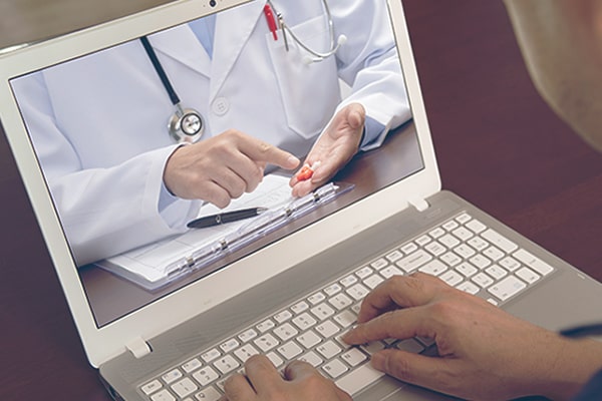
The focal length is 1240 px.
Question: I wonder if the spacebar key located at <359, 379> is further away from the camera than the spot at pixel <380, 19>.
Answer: nope

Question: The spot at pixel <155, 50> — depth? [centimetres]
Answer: 112.8 cm

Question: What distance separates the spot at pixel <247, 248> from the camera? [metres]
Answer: 1.177 m

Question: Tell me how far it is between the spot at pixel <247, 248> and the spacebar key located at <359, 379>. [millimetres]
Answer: 180 mm

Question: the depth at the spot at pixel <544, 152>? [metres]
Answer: 1.359 m

